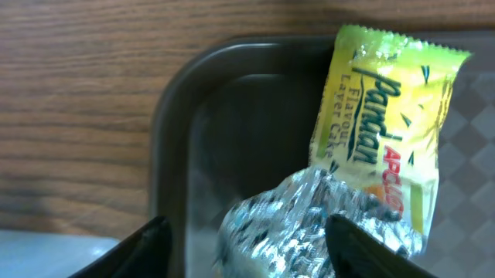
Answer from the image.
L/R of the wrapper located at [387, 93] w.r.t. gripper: Right.
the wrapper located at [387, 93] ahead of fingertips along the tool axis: 3 centimetres.
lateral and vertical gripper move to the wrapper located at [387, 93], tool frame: Right 6 centimetres, up 4 centimetres.
